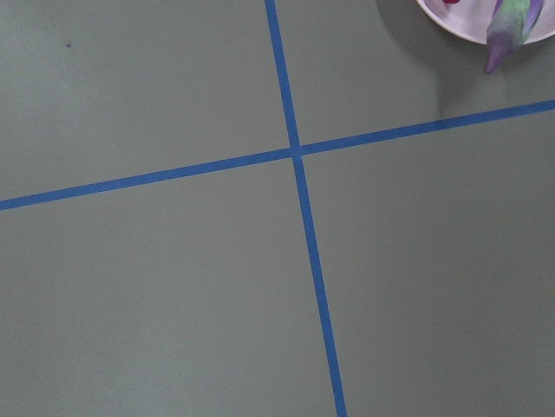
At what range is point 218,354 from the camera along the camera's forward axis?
434 millimetres

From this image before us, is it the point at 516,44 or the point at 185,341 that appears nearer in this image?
the point at 516,44

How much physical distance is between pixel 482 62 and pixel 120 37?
0.381m

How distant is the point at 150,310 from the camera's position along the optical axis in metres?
0.437

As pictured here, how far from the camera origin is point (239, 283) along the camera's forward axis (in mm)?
431

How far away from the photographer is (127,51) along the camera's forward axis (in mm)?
432

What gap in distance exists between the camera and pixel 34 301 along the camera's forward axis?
44.4 centimetres

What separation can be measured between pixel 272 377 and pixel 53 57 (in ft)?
1.376

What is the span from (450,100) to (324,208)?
0.559ft

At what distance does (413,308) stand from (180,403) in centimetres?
27.0

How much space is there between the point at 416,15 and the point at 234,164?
244 mm

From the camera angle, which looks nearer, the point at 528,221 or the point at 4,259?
the point at 528,221

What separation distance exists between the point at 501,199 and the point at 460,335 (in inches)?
5.82

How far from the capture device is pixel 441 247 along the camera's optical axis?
16.52 inches

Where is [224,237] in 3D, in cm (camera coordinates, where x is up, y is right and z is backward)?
(-2.9, -5.7, -43.1)

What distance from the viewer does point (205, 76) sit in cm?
42.9

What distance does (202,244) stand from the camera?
1.419 ft

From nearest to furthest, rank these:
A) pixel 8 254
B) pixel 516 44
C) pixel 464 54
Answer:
pixel 516 44, pixel 464 54, pixel 8 254

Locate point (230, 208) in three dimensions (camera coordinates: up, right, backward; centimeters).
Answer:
(0.1, -5.1, -43.0)

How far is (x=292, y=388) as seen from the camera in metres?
0.430

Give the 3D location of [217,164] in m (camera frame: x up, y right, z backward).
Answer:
(0.049, -0.064, -0.430)

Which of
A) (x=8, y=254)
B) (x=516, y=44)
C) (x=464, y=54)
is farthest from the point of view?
(x=8, y=254)
